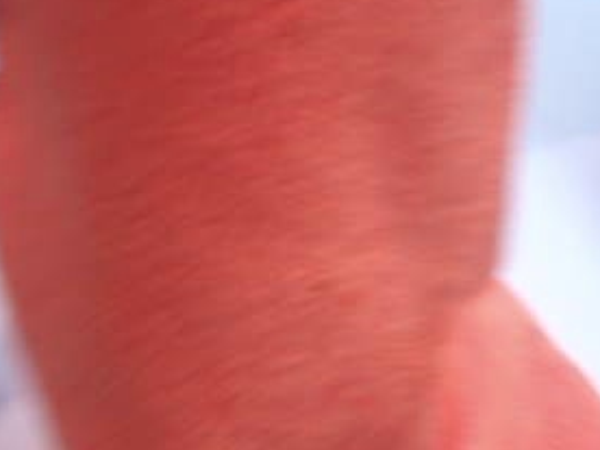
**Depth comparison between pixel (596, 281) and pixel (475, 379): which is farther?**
pixel (596, 281)

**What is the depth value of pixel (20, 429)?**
about 27.8 centimetres

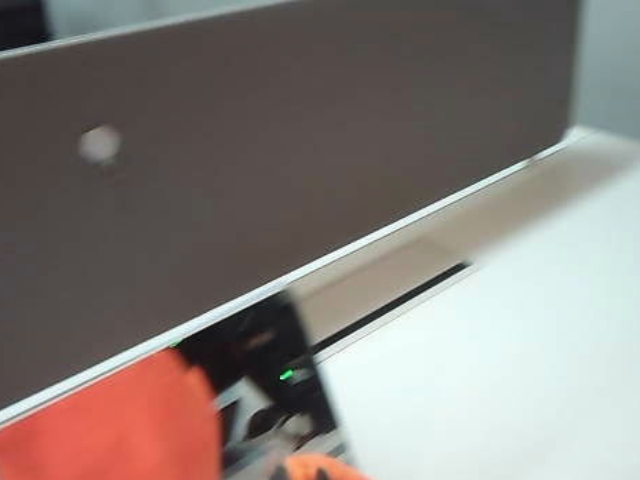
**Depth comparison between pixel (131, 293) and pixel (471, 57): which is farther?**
pixel (471, 57)

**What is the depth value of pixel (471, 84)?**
about 87.3 centimetres

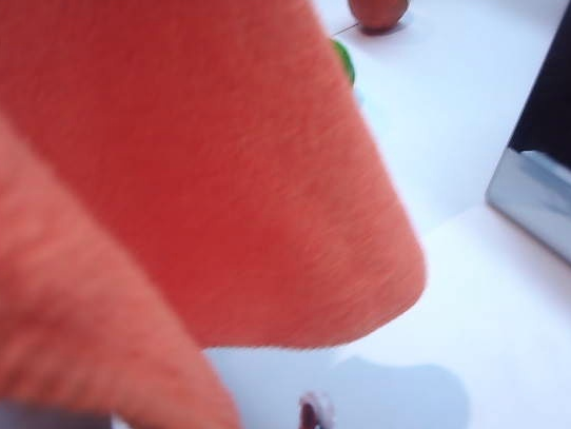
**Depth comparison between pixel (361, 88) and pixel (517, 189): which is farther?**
pixel (361, 88)

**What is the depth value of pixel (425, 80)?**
about 51.8 centimetres

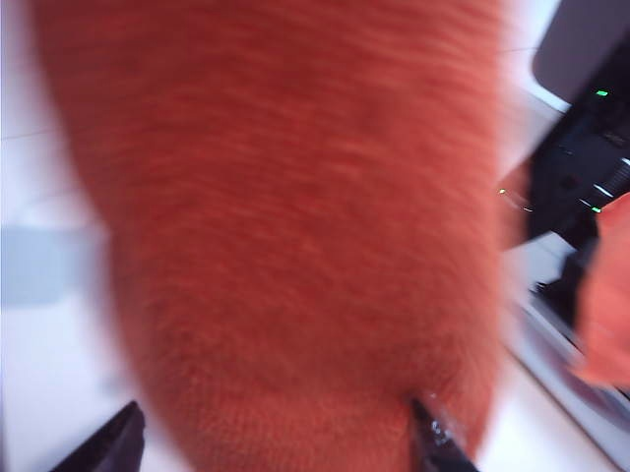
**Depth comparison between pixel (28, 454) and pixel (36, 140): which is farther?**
pixel (36, 140)

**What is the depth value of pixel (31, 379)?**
about 28.9 centimetres

